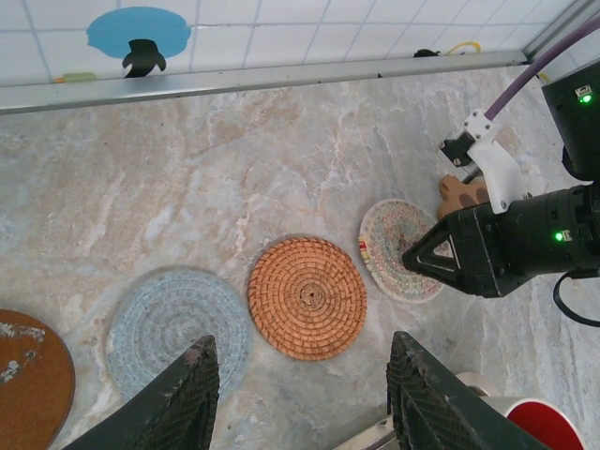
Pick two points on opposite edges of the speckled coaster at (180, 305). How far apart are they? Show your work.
Real size: about 9.9 cm
Opposite edges: (108, 335), (247, 332)
Size in pixels = sqrt((247 - 108)^2 + (335 - 332)^2) = 139 px
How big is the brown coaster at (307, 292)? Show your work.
Real size: about 10.4 cm
Opposite edges: (307, 238), (307, 359)
Size in pixels = 359 - 238 = 121 px
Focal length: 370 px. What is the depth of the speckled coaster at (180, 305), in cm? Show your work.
Depth = focal length * real size / size in pixels = 370 * 9.9 / 139 = 26.4 cm
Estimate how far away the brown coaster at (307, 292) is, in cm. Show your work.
Depth = focal length * real size / size in pixels = 370 * 10.4 / 121 = 31.8 cm
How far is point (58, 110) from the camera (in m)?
0.316
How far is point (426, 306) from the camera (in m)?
0.355
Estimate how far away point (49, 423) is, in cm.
22.7
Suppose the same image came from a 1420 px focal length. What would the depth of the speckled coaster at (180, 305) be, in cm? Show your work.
Depth = focal length * real size / size in pixels = 1420 * 9.9 / 139 = 101.1 cm
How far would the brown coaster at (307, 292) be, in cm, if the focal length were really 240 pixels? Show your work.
Depth = focal length * real size / size in pixels = 240 * 10.4 / 121 = 20.6 cm
